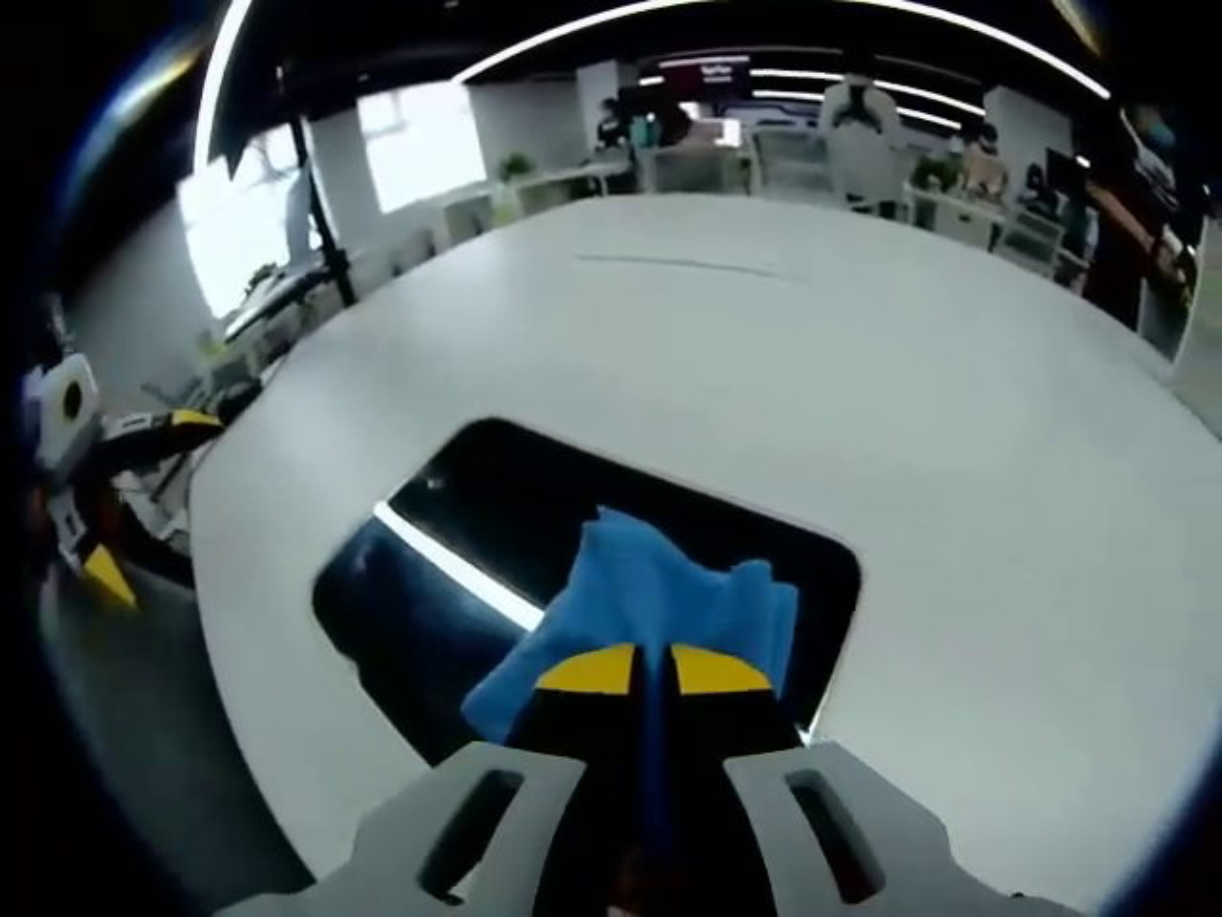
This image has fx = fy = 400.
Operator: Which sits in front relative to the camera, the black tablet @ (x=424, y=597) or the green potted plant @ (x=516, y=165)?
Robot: The black tablet
